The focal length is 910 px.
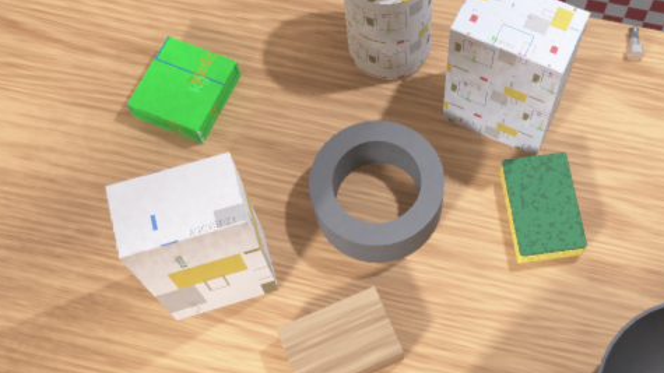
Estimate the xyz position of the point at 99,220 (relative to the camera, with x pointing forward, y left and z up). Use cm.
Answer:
(83.4, 20.5, -2.9)

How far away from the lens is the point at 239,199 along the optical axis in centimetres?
64.4

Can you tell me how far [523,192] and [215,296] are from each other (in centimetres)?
27.6

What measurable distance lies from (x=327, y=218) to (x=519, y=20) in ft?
0.741

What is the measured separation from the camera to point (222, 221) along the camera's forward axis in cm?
63.8

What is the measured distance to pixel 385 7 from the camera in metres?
0.749

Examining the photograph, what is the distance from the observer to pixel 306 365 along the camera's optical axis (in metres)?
0.737

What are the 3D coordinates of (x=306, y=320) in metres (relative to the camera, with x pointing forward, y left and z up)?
(0.751, 0.020, -0.109)

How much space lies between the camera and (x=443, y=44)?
87.7cm

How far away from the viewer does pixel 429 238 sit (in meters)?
0.803

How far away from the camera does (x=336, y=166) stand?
2.580 ft

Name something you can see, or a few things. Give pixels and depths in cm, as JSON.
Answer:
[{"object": "box", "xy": [192, 236], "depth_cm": 63.6}, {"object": "block", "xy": [340, 344], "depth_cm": 74.1}]

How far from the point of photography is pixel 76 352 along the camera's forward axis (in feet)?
2.589

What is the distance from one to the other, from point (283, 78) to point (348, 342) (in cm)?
27.2
